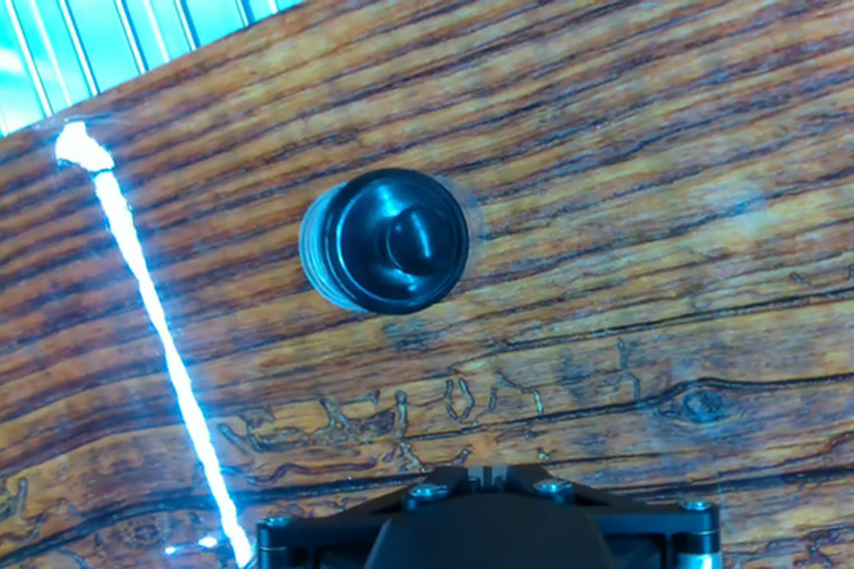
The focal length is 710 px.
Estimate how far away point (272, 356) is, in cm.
45.7
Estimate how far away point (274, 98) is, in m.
0.428
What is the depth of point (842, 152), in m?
0.357
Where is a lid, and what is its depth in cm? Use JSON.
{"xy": [394, 228], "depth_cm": 27.2}
